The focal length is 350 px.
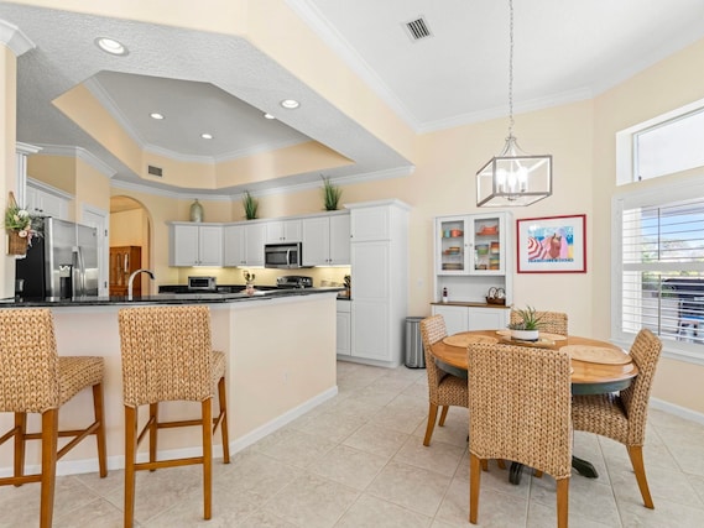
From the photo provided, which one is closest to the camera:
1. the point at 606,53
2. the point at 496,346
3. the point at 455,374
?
the point at 496,346

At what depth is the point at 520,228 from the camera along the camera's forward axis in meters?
4.52

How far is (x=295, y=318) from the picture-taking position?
3.12m

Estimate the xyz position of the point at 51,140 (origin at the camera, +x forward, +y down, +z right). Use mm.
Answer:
(3716, -1365, -3320)

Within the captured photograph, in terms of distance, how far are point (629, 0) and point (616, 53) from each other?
81cm

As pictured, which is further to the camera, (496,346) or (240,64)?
(240,64)

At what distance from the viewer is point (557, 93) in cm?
426

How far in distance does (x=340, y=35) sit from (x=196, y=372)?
3053 millimetres

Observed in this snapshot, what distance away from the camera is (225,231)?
6595mm

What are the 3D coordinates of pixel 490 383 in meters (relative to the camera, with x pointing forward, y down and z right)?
(1.76, 0.59, 0.68)

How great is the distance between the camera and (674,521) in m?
1.91

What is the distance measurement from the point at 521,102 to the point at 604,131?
0.98m

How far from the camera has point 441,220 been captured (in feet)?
15.9

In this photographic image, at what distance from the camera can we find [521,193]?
95.8 inches

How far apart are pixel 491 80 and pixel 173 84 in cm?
349

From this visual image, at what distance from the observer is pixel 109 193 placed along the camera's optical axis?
497cm

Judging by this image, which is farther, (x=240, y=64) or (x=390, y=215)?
(x=390, y=215)

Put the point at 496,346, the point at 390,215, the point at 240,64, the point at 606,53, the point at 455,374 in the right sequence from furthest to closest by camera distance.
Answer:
the point at 390,215 > the point at 606,53 > the point at 240,64 > the point at 455,374 > the point at 496,346

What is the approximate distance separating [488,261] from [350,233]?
1.92 metres

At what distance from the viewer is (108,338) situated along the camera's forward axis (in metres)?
2.21

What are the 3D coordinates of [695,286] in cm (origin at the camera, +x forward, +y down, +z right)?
(322, 20, 302)

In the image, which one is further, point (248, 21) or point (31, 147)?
point (31, 147)

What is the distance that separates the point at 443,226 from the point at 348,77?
235 centimetres
